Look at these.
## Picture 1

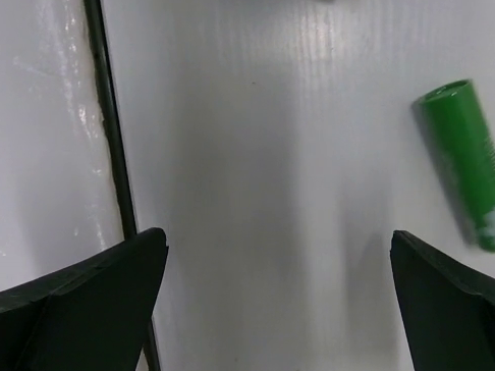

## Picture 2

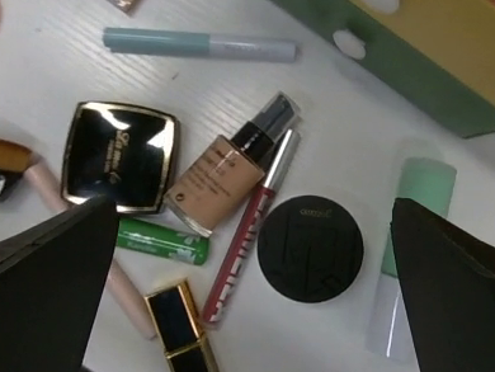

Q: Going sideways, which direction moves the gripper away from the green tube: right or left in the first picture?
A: left
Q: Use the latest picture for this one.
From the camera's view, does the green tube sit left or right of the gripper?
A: left
